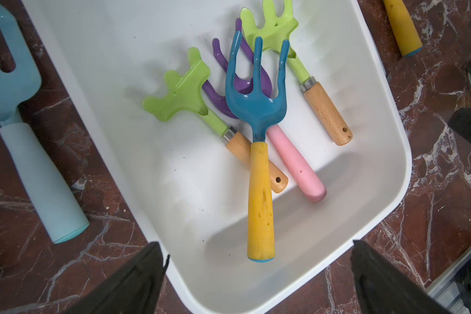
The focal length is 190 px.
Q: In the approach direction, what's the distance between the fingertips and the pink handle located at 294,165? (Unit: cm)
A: 12.1 cm
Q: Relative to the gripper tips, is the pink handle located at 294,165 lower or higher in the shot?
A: higher
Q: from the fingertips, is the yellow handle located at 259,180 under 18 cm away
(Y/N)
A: Y
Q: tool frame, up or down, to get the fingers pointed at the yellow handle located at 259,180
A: down
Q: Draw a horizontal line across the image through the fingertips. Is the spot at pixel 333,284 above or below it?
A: below
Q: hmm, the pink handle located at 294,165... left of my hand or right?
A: right
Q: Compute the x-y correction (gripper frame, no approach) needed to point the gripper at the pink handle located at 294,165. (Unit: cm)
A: right 4.3 cm, down 3.2 cm
